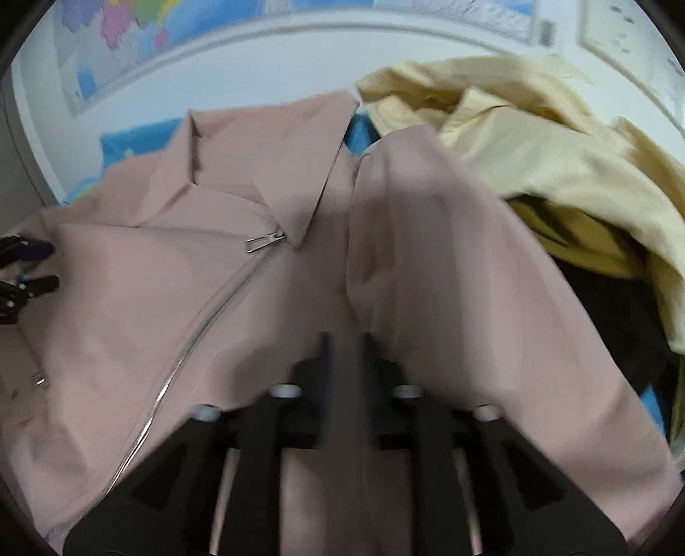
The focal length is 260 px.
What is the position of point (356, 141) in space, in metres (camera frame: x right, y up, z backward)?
(0.015, 0.136, -0.236)

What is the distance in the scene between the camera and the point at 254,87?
230mm

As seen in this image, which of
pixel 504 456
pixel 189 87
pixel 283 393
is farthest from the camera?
pixel 189 87

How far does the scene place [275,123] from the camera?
24.7cm

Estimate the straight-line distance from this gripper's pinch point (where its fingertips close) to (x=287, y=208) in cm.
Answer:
11.2

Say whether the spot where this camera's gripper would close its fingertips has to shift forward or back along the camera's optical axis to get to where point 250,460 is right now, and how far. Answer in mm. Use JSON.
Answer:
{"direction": "back", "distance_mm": 81}

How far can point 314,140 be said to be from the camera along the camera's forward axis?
0.196 meters

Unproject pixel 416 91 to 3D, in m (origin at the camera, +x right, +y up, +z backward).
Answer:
(0.054, 0.135, -0.149)

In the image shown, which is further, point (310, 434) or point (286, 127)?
point (286, 127)

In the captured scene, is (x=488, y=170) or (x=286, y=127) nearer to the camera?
(x=488, y=170)

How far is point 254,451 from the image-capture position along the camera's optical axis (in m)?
0.052

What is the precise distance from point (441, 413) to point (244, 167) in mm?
261

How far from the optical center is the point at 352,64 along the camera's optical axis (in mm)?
184

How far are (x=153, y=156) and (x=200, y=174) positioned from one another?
80 mm

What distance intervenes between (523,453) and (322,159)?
21.0 cm

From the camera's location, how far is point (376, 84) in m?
0.164

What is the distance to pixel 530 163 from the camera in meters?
0.092

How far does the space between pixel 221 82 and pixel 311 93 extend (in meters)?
0.124

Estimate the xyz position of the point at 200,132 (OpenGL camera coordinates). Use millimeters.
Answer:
(-151, 159, -222)

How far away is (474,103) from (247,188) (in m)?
0.205

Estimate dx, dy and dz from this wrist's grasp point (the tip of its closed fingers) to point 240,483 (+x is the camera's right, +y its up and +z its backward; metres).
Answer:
(-0.023, -0.007, 0.088)

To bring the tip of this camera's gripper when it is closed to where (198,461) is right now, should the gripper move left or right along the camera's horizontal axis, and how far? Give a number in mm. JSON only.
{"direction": "left", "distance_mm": 35}

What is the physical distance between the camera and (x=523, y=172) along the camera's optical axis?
0.313 feet

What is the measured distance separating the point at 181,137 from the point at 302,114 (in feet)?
0.430

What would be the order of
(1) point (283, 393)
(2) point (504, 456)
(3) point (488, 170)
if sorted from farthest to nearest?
(3) point (488, 170) > (1) point (283, 393) > (2) point (504, 456)

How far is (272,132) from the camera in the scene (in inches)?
9.73
